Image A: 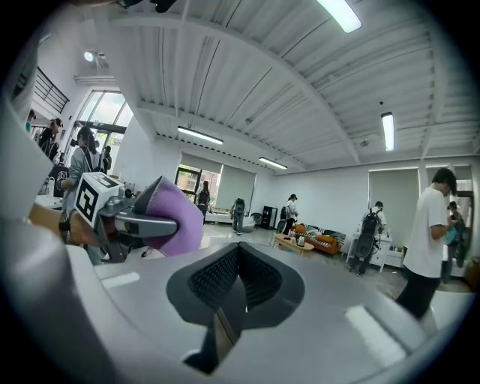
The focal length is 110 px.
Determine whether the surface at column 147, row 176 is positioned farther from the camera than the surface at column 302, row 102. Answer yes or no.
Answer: Yes.
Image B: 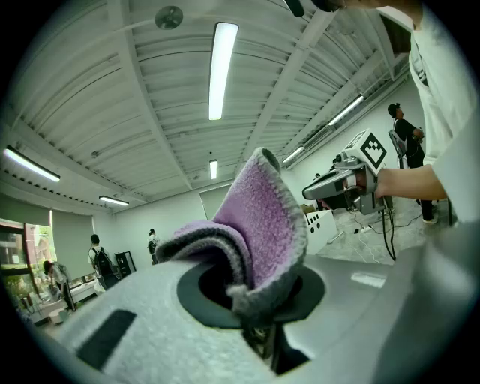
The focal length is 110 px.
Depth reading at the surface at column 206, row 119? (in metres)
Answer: 1.76 metres.
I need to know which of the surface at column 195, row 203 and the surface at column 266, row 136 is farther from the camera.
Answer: The surface at column 195, row 203.
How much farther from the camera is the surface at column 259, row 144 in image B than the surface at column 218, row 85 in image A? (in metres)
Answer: 1.78 metres.
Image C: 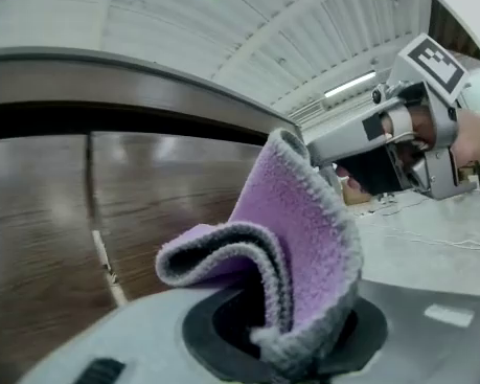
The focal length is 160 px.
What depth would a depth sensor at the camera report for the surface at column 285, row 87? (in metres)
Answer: 3.03 metres.
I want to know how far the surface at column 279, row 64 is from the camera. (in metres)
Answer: 2.34 metres.
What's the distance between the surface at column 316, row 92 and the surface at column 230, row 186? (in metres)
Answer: 4.28 metres.
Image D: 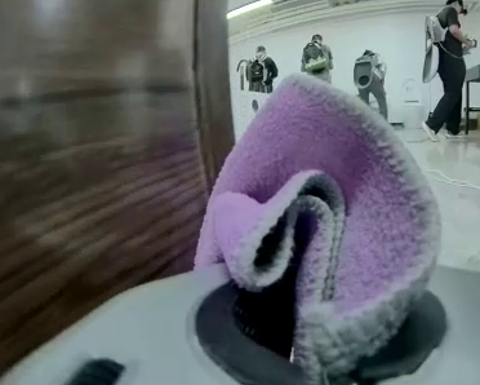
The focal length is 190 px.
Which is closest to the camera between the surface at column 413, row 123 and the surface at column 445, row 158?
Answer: The surface at column 445, row 158.
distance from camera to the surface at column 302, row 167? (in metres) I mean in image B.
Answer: 5.15 metres.
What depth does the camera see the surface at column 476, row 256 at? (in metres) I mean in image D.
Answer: 0.24 metres.
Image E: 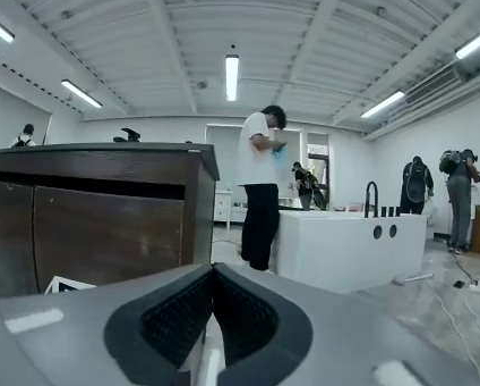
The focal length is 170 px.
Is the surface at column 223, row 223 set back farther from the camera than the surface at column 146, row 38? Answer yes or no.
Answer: Yes.
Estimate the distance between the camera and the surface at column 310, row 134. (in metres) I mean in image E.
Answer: 4.59 metres.
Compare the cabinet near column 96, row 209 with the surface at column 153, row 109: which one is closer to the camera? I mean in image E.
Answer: The cabinet near column 96, row 209.
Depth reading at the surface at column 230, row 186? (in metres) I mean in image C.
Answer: 0.18 metres.
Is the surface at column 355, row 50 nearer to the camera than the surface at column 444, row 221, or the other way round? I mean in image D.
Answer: The surface at column 444, row 221.
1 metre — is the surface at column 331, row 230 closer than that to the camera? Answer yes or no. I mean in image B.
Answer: No.
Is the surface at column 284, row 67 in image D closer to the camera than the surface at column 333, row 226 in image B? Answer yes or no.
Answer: No.
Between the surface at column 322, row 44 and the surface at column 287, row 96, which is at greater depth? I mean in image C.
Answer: The surface at column 287, row 96.
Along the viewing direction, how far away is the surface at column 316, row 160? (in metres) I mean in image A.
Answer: 3.39 metres.
